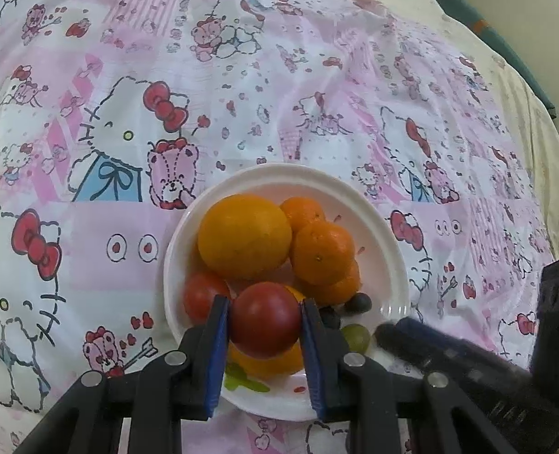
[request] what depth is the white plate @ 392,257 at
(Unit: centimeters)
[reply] 23.9cm
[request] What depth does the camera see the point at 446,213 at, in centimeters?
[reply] 31.5cm
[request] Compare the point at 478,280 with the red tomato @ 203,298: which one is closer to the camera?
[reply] the red tomato @ 203,298
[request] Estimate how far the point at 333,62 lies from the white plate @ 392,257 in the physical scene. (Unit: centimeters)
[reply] 26.2cm
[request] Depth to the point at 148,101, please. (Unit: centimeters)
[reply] 21.1cm
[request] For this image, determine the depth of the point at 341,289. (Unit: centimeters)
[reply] 20.3cm
